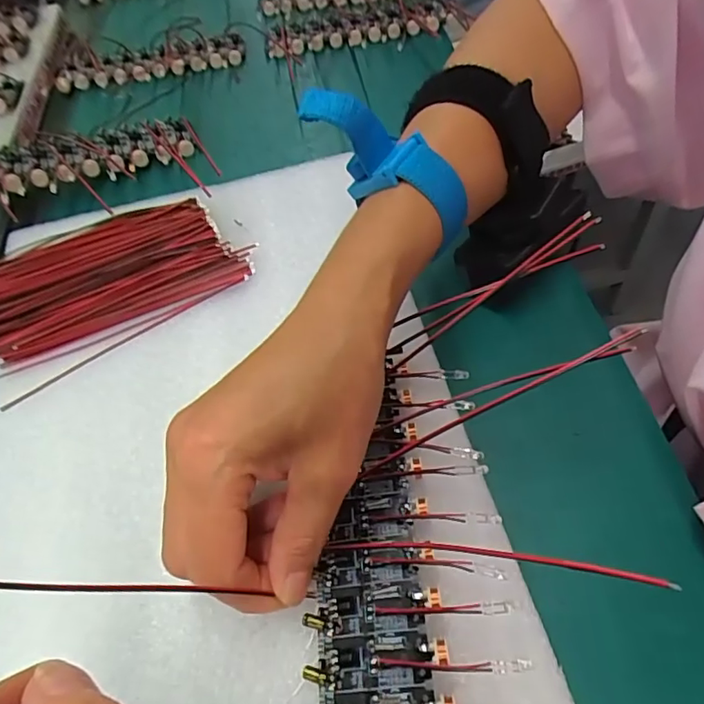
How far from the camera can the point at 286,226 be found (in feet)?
1.02

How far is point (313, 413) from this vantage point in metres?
0.16

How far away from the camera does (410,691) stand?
17.0 centimetres

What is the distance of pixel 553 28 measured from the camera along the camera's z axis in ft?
0.75

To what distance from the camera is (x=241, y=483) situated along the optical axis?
0.16 meters

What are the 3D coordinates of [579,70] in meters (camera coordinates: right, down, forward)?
(0.100, -0.124, 0.240)

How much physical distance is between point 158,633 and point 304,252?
0.19 meters

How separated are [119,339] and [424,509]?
0.17 meters

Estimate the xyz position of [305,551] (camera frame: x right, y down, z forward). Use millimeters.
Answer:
(-15, 64, 175)

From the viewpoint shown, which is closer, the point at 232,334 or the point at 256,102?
the point at 232,334

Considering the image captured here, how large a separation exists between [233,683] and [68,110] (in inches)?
17.73

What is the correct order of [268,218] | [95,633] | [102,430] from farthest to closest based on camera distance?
[268,218] > [102,430] > [95,633]

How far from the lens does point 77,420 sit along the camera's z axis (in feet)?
0.82

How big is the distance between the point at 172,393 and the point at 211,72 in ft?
1.02

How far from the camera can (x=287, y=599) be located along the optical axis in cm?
17.8

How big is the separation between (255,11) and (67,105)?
0.609ft

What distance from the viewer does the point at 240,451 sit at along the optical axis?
15.7 centimetres

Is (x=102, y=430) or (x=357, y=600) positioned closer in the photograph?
(x=357, y=600)

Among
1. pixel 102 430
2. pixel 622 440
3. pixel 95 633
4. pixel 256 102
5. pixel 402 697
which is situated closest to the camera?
pixel 402 697

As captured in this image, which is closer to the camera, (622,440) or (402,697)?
(402,697)

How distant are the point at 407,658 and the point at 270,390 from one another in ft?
0.32

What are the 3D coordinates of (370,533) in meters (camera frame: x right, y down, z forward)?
(0.007, 0.067, 0.201)

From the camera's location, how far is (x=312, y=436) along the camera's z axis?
0.16 m
